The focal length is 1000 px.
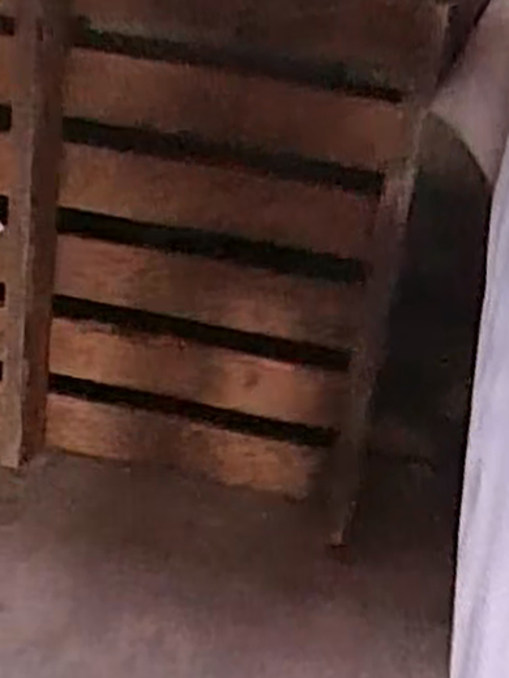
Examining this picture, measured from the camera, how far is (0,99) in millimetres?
1282

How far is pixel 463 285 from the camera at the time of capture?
50.59 inches

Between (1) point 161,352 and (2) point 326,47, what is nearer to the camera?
(2) point 326,47

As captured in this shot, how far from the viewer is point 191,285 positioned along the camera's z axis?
4.437 feet

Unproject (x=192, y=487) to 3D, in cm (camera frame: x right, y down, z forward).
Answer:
(-8.8, 21.2, 141.9)

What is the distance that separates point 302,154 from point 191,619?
61.2cm

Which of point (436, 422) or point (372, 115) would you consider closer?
point (372, 115)

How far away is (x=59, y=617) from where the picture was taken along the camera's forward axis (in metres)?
1.29

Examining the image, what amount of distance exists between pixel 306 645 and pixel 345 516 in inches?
7.48

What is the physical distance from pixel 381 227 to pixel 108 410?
48.3cm

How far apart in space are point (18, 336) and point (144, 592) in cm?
40.1

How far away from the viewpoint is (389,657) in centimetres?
126.3

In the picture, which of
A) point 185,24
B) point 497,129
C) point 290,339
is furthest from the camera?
point 290,339

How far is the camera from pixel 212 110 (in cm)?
124.8

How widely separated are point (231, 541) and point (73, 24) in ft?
2.33

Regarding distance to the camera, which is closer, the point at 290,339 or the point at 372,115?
the point at 372,115

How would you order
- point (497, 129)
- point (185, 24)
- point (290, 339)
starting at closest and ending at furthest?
point (497, 129) → point (185, 24) → point (290, 339)

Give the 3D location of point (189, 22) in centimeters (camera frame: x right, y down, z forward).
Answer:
(-8.0, -39.0, 122.9)

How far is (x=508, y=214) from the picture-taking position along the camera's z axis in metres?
0.84

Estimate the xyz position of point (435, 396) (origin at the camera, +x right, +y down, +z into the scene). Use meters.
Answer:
(0.254, 0.080, 1.403)

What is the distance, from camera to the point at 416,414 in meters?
1.42

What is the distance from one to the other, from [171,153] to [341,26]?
26.5 cm

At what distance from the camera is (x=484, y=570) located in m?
0.61
